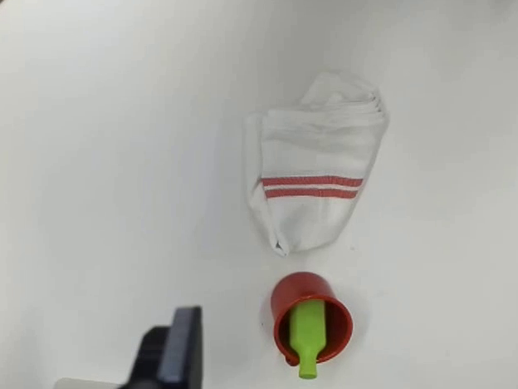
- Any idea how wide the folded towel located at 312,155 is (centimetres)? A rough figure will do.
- approx. 18 centimetres
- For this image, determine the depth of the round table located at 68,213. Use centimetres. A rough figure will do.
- approx. 72 centimetres
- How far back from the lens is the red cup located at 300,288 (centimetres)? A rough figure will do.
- approx. 72 centimetres
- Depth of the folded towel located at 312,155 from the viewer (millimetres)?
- approx. 681 millimetres
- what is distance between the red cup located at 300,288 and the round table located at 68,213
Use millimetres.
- approx. 288 millimetres
